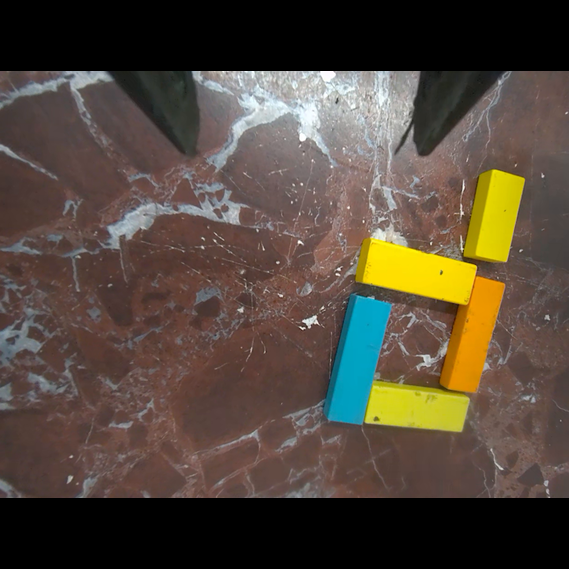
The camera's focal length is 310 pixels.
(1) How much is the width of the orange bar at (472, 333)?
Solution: 3.2 cm
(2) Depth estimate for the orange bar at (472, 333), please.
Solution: 25.0 cm
